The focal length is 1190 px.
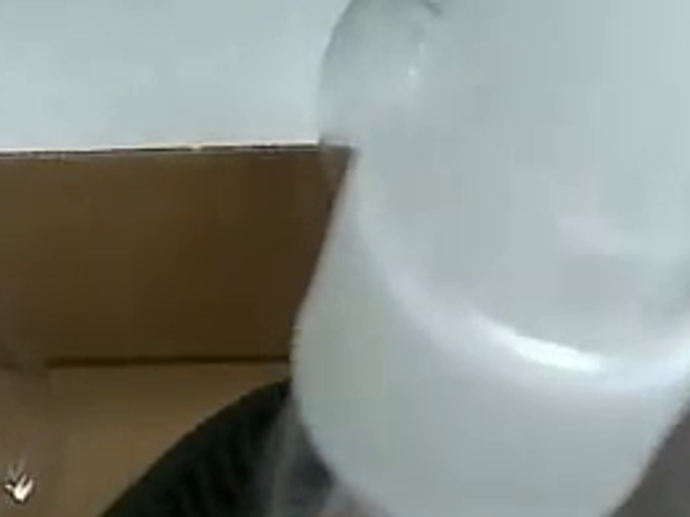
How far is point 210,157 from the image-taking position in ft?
0.55

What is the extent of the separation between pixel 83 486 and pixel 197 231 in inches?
1.86

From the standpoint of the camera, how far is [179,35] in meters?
0.28

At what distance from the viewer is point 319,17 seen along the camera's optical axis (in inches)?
10.79

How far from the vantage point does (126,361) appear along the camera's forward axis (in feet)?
0.69

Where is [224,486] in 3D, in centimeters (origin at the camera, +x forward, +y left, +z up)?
(11.2, 1.1, -2.1)

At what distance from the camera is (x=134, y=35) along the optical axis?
0.910 feet

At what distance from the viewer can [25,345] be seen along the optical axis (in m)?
0.20

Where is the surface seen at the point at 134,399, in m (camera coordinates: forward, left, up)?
(0.206, 0.034, -0.023)

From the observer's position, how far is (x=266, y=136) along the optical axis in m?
0.25

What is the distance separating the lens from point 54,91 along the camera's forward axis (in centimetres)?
26.8

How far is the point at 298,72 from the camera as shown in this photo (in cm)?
26.2

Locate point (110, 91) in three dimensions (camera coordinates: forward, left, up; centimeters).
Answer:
(26.5, 4.9, 3.5)
